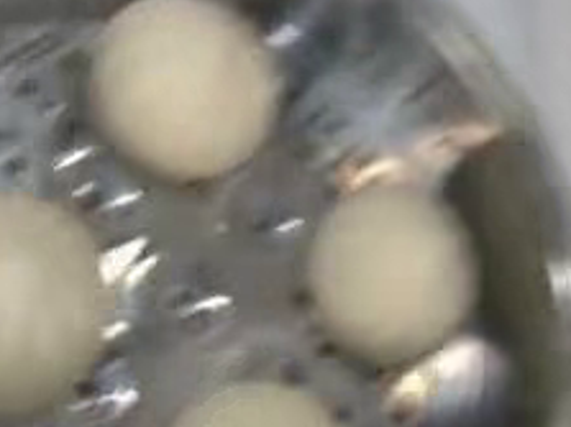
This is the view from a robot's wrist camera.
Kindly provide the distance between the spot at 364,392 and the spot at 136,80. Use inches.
6.1 inches

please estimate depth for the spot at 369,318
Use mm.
336 millimeters

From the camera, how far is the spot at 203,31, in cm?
33.2 centimeters

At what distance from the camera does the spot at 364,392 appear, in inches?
13.8 inches

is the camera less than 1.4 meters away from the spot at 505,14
yes

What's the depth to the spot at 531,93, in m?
0.697 meters

